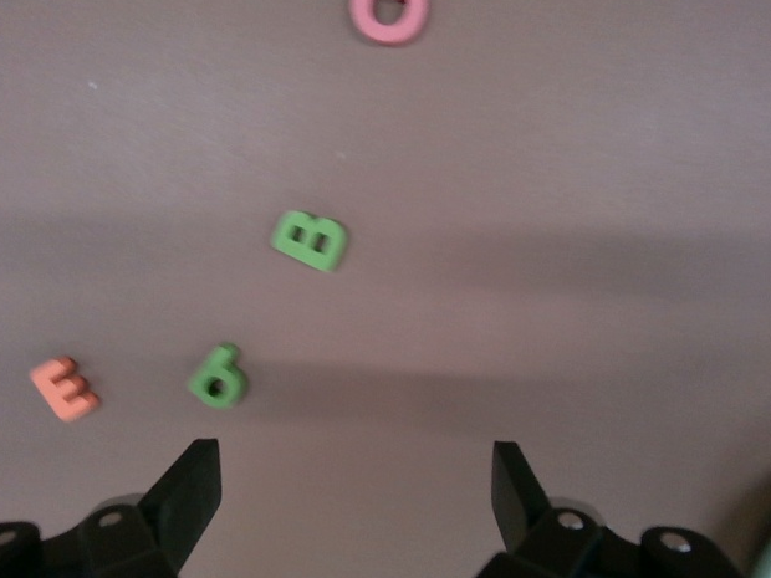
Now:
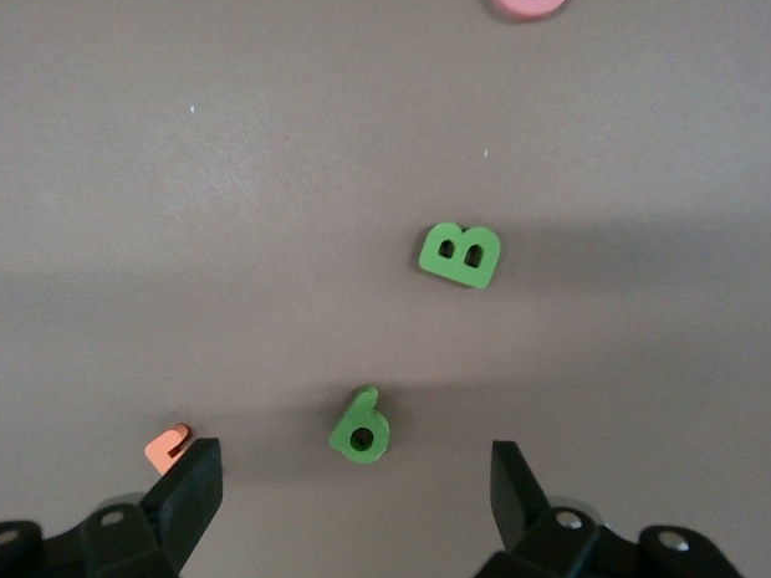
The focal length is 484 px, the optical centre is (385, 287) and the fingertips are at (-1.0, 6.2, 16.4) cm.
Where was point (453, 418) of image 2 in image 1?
[298, 381]
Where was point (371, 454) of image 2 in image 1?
[225, 402]
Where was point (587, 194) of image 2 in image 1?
[428, 202]
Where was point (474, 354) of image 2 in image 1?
[318, 328]
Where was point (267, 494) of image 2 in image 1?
[137, 425]
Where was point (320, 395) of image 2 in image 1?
[185, 346]
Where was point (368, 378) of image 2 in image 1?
[227, 336]
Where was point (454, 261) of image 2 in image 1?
[303, 245]
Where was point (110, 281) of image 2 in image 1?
[12, 226]
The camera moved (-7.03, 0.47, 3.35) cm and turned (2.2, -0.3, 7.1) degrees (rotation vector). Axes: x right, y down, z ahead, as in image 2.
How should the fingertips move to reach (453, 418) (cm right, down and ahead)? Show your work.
In image 1: (298, 381)
Lens distortion: small
Corrected for the turn = (298, 381) rotated by (-2.2, 0.3, -7.1) degrees = (313, 410)
Shift in x = 313 - 453 = -140 px
Pixels from centre = 313 - 385 = -72 px
Depth = (focal length × move right - pixels from centre × move ahead) / shift = (484 × (-7.03) - (-72) × 3.35) / (-140) = (-3402.52 - (-241.2)) / (-140) = -3161.32 / (-140) = 22.6 cm
Right of the camera = (x - centre x) × depth / focal length = (453 - 385) × 22.6 / 484 = 3.2 cm
Down from the camera = (y - centre y) × depth / focal length = (418 - 287) × 22.6 / 484 = 6.1 cm
From the fingertips = (right, down, depth) - fingertips = (3.2, 6.1, 22.6) - (-1.0, 6.2, 16.4) = (4.2, -0.1, 6.2) cm
Would closing now pinch that exact spot? no
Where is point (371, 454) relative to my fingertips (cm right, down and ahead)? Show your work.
In image 1: (225, 402)
Lens distortion: small
Corrected for the turn = (225, 402) rotated by (-2.2, 0.3, -7.1) degrees = (243, 441)
Shift in x = 243 - 371 = -128 px
Pixels from centre = 243 - 385 = -142 px
Depth = (focal length × move right - pixels from centre × move ahead) / shift = (484 × (-7.03) - (-142) × 3.35) / (-128) = (-3402.52 - (-475.7)) / (-128) = -2926.82 / (-128) = 22.9 cm
Right of the camera = (x - centre x) × depth / focal length = (371 - 385) × 22.9 / 484 = -0.7 cm
Down from the camera = (y - centre y) × depth / focal length = (454 - 287) × 22.9 / 484 = 7.9 cm
From the fingertips = (right, down, depth) - fingertips = (-0.7, 7.9, 22.9) - (-1.0, 6.2, 16.4) = (0.3, 1.7, 6.5) cm
Would closing now pinch that exact spot? no
